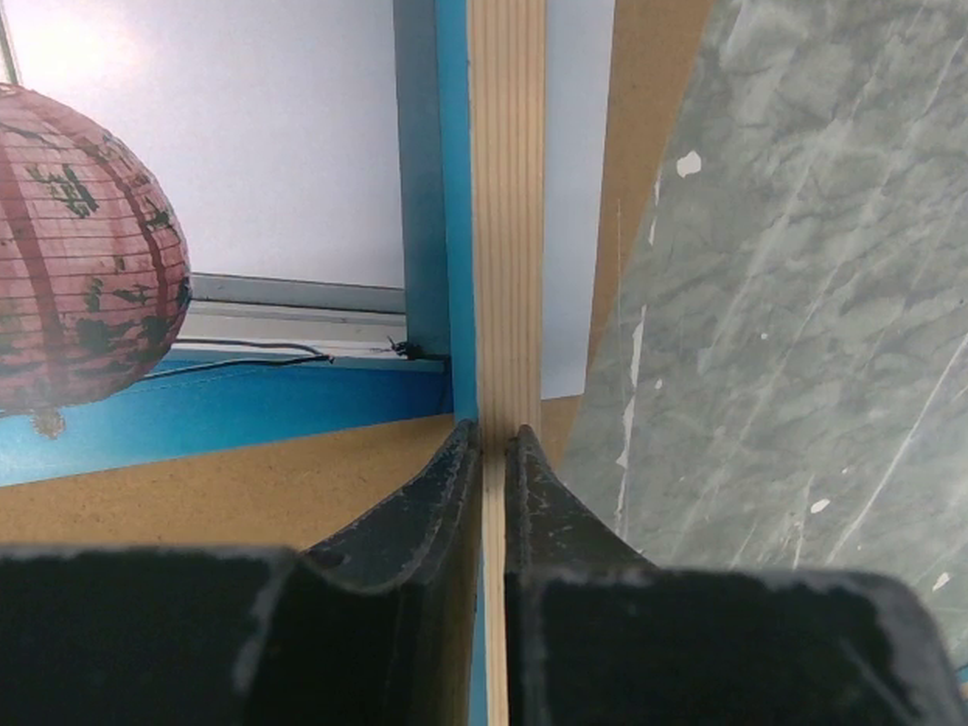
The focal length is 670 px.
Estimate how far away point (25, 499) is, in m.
0.134
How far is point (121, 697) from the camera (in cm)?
3.0
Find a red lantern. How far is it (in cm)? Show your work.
Pixel: (20, 213)
Edge pixels: (28, 90), (28, 408)
Size in pixels = 408 − 90 = 318 px
True size ≈ 5.7 cm
Distance from the camera = focal length × true size / size in pixels = 670 × 5.7 / 318 = 12.0 cm
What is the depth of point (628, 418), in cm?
19.3
